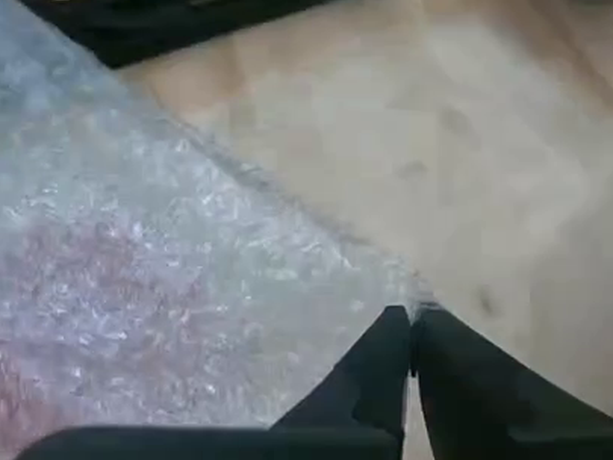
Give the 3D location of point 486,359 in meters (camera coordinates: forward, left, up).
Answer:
(0.073, -0.028, -0.020)

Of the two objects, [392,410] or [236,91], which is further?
[236,91]

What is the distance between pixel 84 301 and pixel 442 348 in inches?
9.05

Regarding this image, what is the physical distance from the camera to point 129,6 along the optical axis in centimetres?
38.5

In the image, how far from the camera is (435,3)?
0.360 m

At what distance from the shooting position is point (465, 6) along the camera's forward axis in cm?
35.3

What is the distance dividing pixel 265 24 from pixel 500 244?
0.808 feet

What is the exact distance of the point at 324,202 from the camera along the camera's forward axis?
29.6 centimetres

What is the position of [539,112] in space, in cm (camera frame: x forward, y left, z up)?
(29.6, -14.7, 7.4)

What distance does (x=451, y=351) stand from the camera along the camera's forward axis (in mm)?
77

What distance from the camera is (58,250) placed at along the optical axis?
0.896ft

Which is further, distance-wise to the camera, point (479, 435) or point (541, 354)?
point (541, 354)

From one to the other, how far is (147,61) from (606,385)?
0.370 metres

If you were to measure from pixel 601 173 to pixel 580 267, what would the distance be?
0.207 ft

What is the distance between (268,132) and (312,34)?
94 millimetres

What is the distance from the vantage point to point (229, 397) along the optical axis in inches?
9.56

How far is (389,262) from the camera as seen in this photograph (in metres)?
0.268

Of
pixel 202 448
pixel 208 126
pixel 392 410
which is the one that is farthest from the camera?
pixel 208 126

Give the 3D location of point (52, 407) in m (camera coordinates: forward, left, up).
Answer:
(0.251, 0.123, -0.087)

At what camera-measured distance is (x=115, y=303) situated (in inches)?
10.32

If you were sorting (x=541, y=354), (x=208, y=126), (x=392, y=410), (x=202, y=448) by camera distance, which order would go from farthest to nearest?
(x=208, y=126) → (x=541, y=354) → (x=392, y=410) → (x=202, y=448)

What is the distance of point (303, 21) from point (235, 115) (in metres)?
0.098

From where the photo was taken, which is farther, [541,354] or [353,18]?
[353,18]
